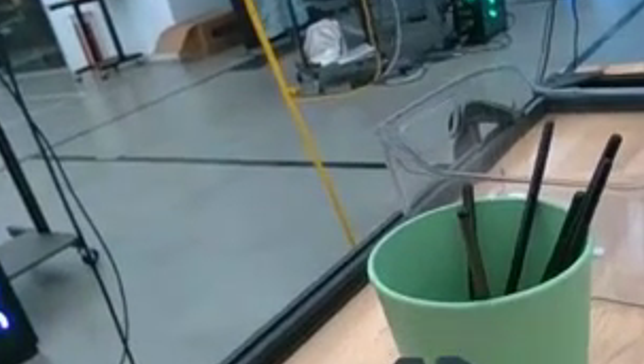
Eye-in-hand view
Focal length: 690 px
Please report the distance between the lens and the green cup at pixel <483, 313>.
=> about 22.8 cm
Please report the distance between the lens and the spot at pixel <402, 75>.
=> about 457.2 cm
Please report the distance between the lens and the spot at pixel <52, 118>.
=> about 544.3 cm
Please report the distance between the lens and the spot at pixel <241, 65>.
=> about 581.9 cm
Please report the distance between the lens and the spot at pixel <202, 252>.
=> about 277.4 cm
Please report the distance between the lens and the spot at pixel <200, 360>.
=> about 203.5 cm
